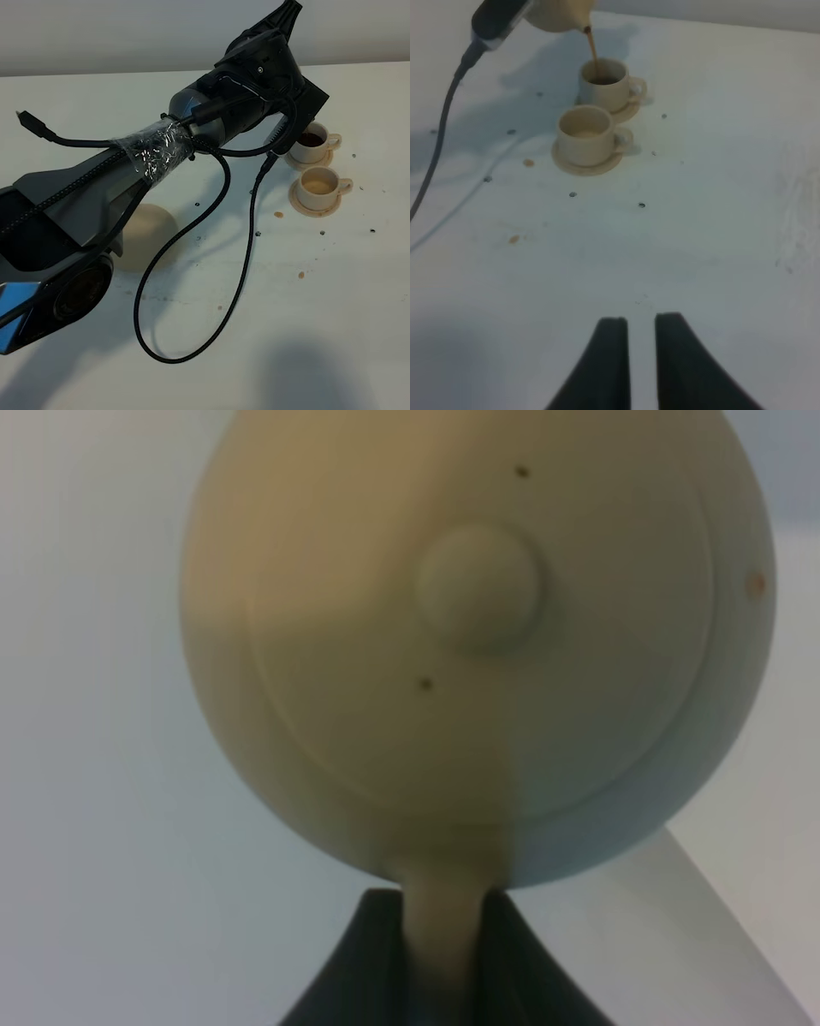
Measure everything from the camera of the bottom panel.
So how far away from us is pixel x=119, y=595 in this picture? (in millimeters) No need to be exact. Just the number.
289
So how far away from us is pixel x=799, y=837 in this picture? (in millimeters) No need to be exact. Just the number.
310
So how far away from us is pixel x=191, y=788 in this picture? (in millimeters) No need to be exact. Just the number.
310
So how far away from us is pixel x=633, y=903 in this picture? (in millimeters) No need to be exact. Just the number.
374
So how far away from us is pixel x=83, y=434 in this picture? (in millimeters) No need to be exact. Just the number.
280
So how far away from us is pixel x=55, y=589 in this picture? (in millimeters) No need to be exact. Just the number.
283
If you measured straight from pixel x=81, y=591 to pixel x=55, y=589 with a ruler, what would you get? (in millimeters) No need to be exact. Just the number.
9
Determine the distance from pixel x=119, y=595 to pixel x=633, y=903. (in millimeters) No need to be exact. Just the number.
266
